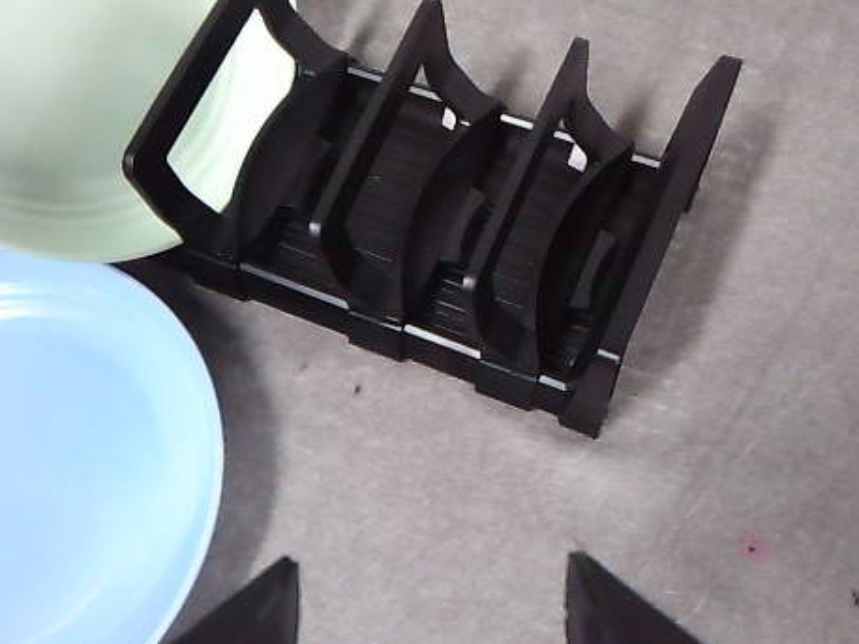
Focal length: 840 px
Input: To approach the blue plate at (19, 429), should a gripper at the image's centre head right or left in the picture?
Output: left
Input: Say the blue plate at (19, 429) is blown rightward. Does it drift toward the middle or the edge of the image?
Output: the middle
